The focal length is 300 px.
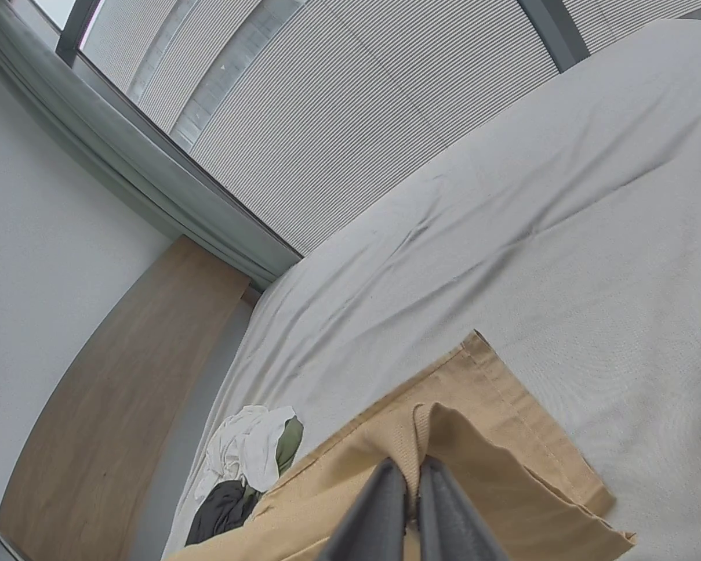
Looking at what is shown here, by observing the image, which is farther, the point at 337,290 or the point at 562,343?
the point at 337,290

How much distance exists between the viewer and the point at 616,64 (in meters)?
0.466

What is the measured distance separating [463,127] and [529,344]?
3.196 ft

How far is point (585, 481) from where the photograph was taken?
0.144 m

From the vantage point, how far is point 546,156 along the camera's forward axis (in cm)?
45.4

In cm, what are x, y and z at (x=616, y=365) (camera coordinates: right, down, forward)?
(22.2, 7.0, 18.4)

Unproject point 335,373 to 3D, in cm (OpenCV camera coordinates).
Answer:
(-3.0, 16.4, 52.3)

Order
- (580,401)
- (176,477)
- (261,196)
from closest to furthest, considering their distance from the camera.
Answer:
(580,401)
(176,477)
(261,196)

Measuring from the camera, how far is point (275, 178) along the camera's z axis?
4.083 ft

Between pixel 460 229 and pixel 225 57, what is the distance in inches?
44.38

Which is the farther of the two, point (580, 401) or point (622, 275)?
point (622, 275)

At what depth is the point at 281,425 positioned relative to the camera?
510mm

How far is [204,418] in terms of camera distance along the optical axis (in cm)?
100.9

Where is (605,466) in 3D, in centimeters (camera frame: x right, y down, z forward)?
(18.2, 13.8, 14.4)

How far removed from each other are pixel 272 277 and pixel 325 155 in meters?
0.593

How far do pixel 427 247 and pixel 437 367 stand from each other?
0.278m

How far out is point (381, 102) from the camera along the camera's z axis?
3.285ft

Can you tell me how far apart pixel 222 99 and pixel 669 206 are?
138.1 cm

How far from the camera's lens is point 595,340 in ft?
0.698

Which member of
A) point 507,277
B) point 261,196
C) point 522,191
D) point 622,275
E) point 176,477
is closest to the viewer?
point 622,275

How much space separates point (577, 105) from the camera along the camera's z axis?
48.6cm

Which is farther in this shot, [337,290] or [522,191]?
[337,290]

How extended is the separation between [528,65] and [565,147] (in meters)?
0.686
